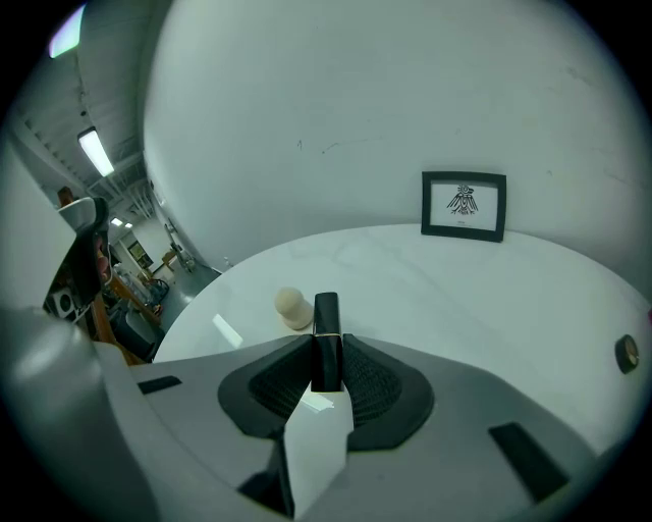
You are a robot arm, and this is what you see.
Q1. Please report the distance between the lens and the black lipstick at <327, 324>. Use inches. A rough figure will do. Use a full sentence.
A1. From where the picture was taken, the black lipstick at <327, 324> is about 4 in away.

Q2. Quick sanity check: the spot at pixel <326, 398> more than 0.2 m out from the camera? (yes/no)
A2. No.

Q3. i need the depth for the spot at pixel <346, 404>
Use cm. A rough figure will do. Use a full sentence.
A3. The z-distance from the camera to the spot at pixel <346, 404> is 11 cm.

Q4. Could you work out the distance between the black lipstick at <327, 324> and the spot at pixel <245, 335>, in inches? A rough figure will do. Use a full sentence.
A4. distance from the black lipstick at <327, 324> to the spot at pixel <245, 335> is roughly 6 in

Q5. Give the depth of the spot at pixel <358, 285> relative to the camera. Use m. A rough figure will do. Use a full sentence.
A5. The z-distance from the camera to the spot at pixel <358, 285> is 0.22 m.

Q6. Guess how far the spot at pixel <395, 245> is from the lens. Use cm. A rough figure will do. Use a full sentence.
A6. The spot at pixel <395, 245> lies at roughly 26 cm from the camera.

